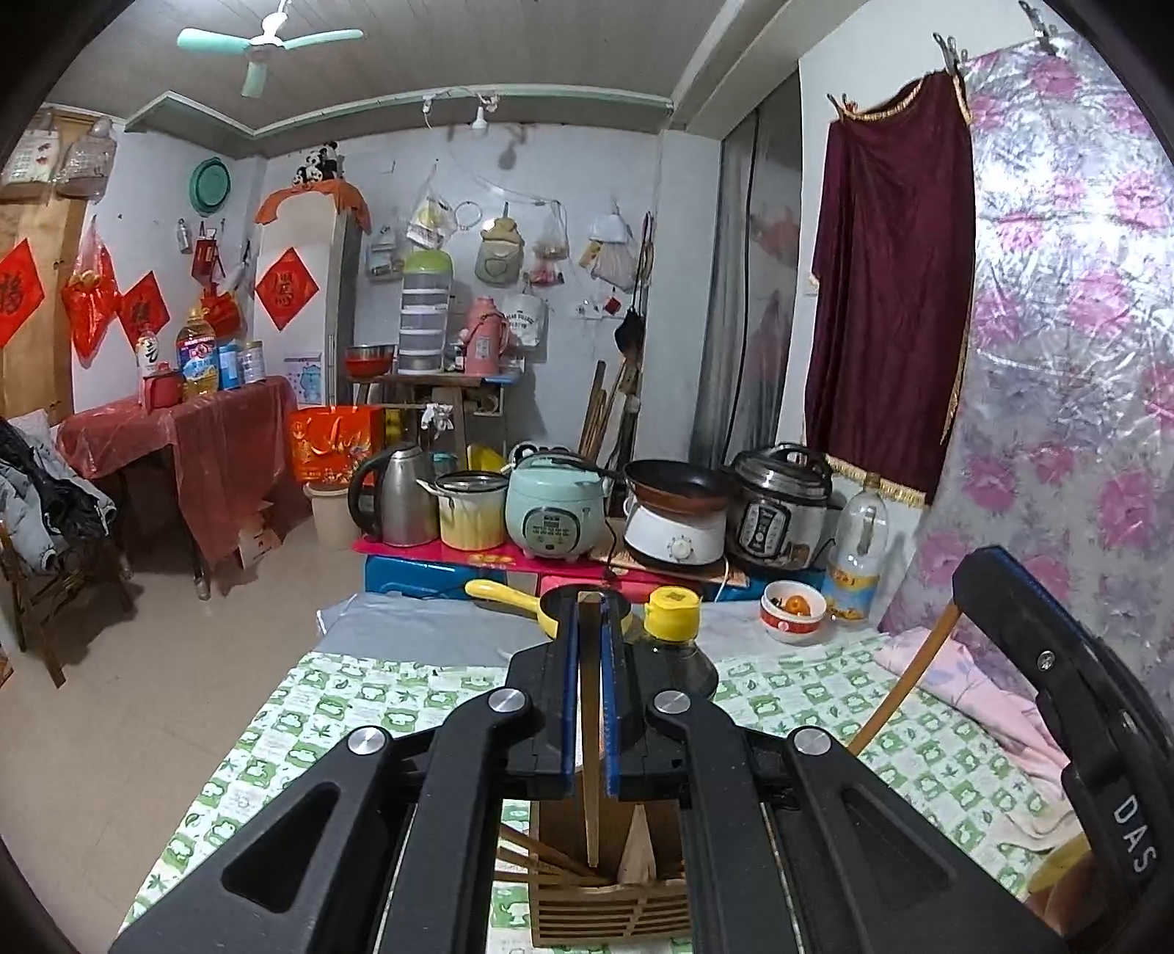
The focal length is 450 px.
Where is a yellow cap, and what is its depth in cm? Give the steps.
Location: (674, 607)
Endpoints: (644, 611), (699, 616)
Apparent size = √((699 - 644)² + (616 - 611)²) = 55 px
Real size ≈ 3.3 cm
Distance = focal length × real size / apparent size = 450 × 3.3 / 55 = 27.0 cm
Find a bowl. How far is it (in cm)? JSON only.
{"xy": [789, 627], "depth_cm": 67.4}
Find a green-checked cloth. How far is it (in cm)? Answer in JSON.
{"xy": [931, 753], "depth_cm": 39.1}
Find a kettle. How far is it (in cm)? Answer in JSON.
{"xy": [401, 514], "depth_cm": 95.2}
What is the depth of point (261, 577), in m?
1.518
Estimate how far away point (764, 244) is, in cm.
201.3
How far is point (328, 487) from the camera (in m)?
1.748
